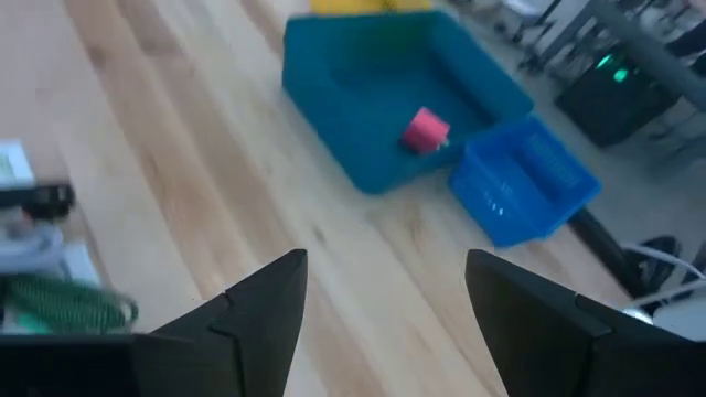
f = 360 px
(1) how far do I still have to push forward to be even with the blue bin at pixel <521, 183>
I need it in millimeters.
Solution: Approximately 324 mm.
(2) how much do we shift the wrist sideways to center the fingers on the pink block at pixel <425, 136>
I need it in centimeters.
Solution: 6.3 cm right.
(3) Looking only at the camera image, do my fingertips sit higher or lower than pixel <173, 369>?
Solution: Higher.
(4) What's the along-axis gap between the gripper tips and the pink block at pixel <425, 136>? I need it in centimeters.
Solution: Approximately 28.1 cm.
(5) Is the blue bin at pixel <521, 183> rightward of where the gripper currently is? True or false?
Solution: True.
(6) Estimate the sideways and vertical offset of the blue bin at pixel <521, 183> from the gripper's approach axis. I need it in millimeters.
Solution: 193 mm right / 79 mm down.
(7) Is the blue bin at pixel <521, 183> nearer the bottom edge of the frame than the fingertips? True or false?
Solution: False.
